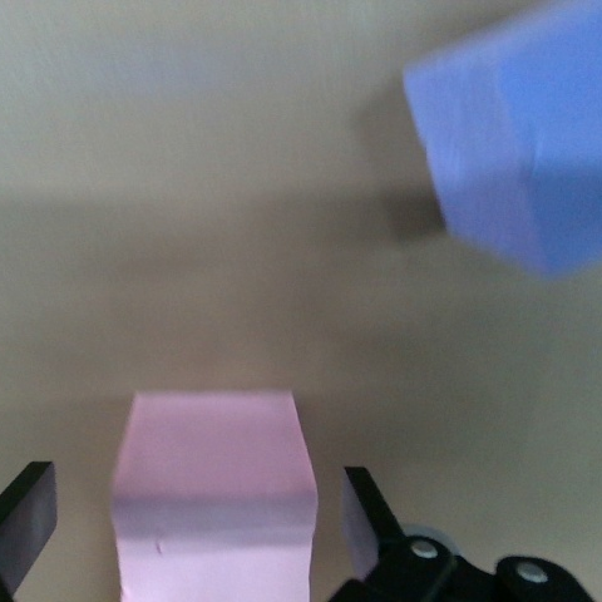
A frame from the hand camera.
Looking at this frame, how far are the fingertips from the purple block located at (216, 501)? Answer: around 3.0 centimeters
